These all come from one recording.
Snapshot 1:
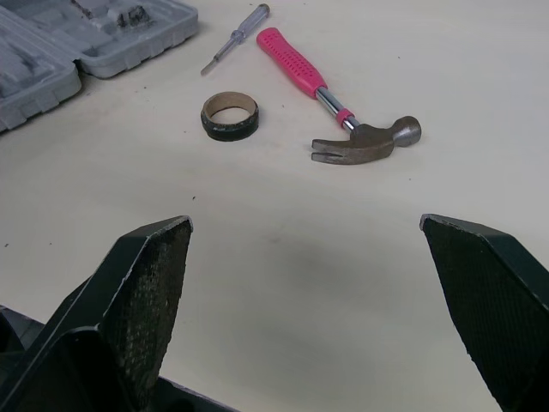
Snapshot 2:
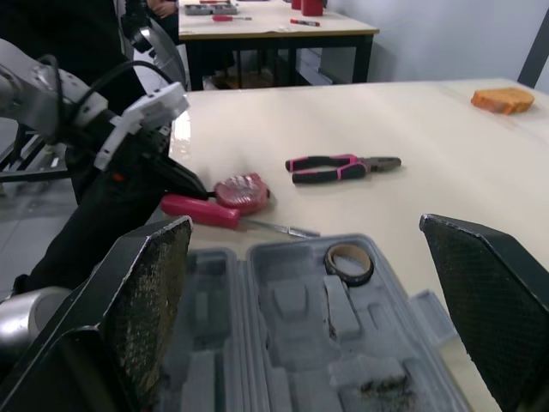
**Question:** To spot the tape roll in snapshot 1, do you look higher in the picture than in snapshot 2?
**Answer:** Yes

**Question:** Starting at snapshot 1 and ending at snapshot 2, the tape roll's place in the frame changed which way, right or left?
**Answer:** Right

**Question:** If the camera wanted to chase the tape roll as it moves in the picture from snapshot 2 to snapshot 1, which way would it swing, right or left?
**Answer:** Left

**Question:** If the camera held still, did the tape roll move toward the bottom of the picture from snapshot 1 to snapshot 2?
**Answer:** Yes

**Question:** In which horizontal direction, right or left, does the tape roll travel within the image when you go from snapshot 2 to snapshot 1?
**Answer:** Left

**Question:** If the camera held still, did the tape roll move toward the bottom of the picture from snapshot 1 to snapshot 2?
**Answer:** Yes

